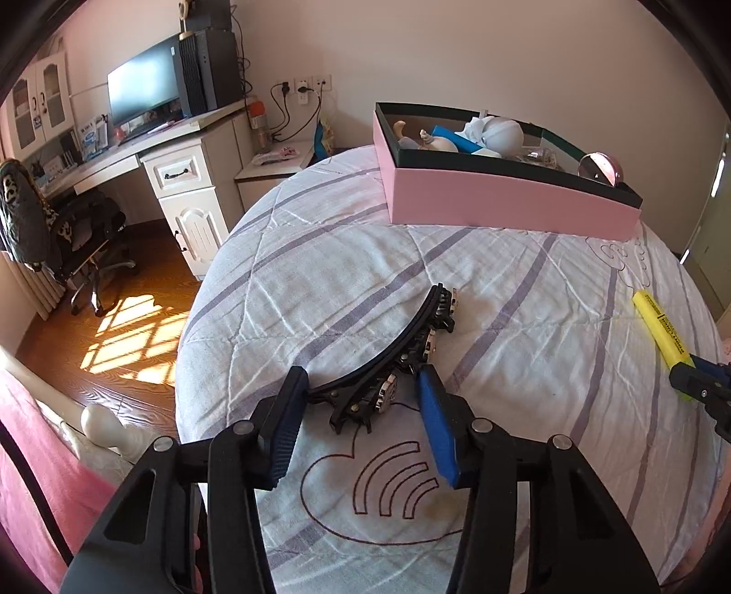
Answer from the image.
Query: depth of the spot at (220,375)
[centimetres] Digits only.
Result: 12.0
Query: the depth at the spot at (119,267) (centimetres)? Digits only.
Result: 132.6
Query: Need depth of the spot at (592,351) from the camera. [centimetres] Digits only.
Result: 12.2
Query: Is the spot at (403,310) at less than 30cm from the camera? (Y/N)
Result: Y
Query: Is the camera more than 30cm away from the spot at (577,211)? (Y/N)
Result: N
